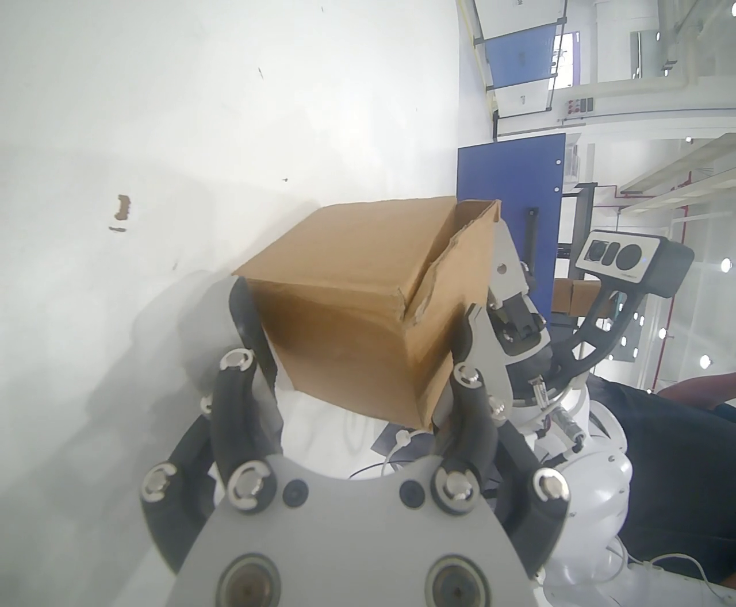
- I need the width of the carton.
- 0.086 m
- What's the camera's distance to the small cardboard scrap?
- 0.085 m
